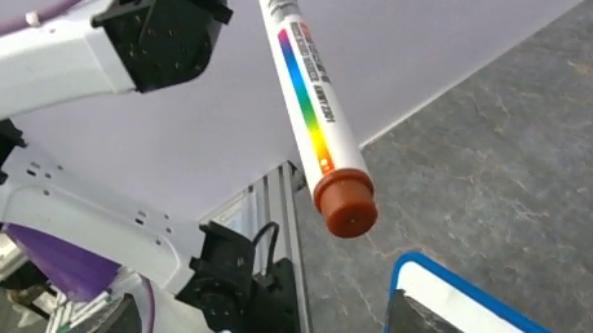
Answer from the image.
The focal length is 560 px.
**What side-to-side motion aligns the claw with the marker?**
right by 1.2 cm

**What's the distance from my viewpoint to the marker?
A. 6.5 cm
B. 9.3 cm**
B

